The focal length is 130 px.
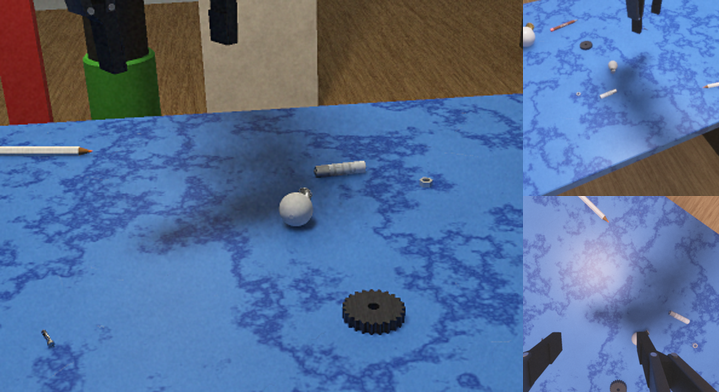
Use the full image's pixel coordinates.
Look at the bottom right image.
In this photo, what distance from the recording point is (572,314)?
281 millimetres

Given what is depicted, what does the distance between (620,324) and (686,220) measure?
0.248 m

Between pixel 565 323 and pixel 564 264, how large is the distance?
130 millimetres

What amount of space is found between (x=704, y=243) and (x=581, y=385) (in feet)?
1.355

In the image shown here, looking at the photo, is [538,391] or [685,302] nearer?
[685,302]

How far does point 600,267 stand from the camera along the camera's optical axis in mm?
264

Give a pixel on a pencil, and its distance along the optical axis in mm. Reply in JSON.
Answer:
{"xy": [584, 198], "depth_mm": 233}

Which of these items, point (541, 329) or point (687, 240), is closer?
point (687, 240)

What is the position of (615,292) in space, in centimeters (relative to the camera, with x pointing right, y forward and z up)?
(-1.3, 27.3, 0.3)

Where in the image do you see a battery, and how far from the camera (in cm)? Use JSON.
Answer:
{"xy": [678, 317], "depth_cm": 27.2}

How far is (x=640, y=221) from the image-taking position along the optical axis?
249 mm

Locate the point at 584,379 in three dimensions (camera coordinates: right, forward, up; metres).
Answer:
(-0.086, 0.308, -0.200)

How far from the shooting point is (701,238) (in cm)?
25.6

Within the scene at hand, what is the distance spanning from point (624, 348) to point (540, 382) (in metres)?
0.220

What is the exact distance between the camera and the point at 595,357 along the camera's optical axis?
299 mm

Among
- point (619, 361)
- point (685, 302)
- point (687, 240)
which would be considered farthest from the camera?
point (619, 361)

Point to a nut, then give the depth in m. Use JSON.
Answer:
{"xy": [695, 345], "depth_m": 0.293}

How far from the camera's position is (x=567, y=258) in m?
0.260

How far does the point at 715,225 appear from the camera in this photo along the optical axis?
40.08 inches

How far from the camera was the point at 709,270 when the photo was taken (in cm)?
26.7

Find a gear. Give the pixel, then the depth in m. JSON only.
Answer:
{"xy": [618, 388], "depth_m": 0.312}
